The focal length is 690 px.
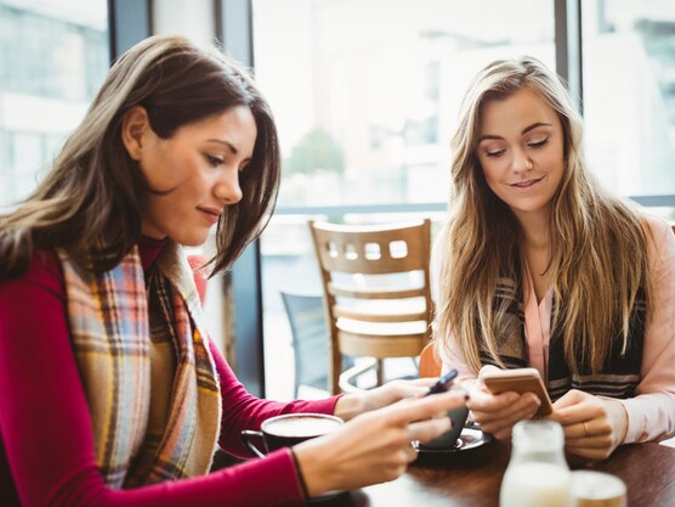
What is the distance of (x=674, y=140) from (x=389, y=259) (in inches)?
61.5

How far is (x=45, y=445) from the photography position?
794 millimetres

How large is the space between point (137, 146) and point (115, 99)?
0.24 ft

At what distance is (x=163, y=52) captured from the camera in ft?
3.36

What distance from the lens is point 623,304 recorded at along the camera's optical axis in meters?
1.46

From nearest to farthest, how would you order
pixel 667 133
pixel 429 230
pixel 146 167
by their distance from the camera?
pixel 146 167 < pixel 429 230 < pixel 667 133

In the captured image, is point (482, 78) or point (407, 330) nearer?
point (482, 78)

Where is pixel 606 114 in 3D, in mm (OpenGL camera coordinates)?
(1299, 669, -3333)

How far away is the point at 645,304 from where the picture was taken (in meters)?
1.47

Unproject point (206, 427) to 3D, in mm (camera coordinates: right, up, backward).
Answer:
(-207, -275, -1106)

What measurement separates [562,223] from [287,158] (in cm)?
270

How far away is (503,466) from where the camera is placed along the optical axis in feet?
3.32

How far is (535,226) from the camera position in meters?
1.67

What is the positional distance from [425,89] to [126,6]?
181 cm

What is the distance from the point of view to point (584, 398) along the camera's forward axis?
113 centimetres

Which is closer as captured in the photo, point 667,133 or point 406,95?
point 667,133

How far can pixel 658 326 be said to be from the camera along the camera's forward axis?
4.76ft

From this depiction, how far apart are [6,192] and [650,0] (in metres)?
2.95

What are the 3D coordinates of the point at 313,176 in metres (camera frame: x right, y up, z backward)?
(-0.14, 0.46, -4.20)

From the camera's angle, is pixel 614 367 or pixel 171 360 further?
pixel 614 367

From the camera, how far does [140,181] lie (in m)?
1.04

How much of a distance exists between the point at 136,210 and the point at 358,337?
1906 mm

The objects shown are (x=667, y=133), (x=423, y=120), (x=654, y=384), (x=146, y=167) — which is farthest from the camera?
(x=423, y=120)
